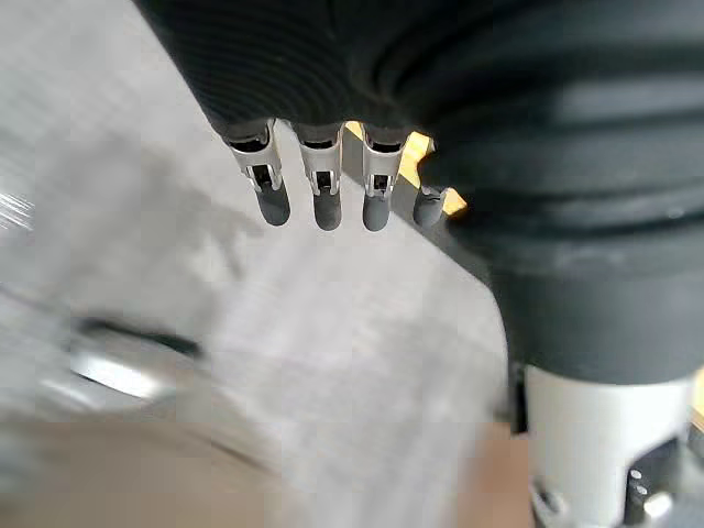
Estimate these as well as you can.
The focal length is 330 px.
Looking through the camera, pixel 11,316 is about 39.9 centimetres away.
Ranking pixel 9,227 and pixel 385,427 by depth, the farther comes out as pixel 385,427.
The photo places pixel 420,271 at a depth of 63.7 centimetres.
